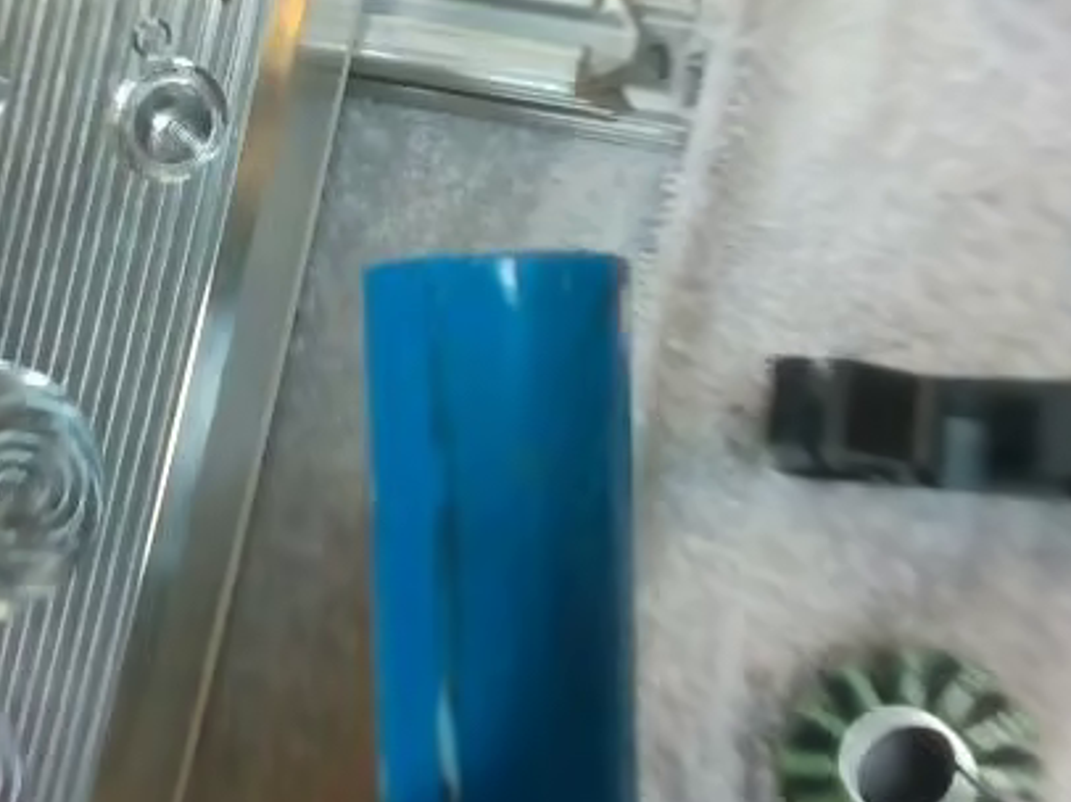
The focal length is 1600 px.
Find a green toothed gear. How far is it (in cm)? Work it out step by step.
Pixel: (908, 761)
Endpoints: (779, 771), (1043, 771)
Apparent size = 1043 - 779 = 264 px
Physical size ~ 3.8 cm
Depth = focal length * physical size / apparent size = 1600 * 3.8 / 264 = 23.0 cm
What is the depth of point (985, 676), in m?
0.242
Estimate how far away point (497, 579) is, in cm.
8.3
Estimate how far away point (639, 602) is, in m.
0.285
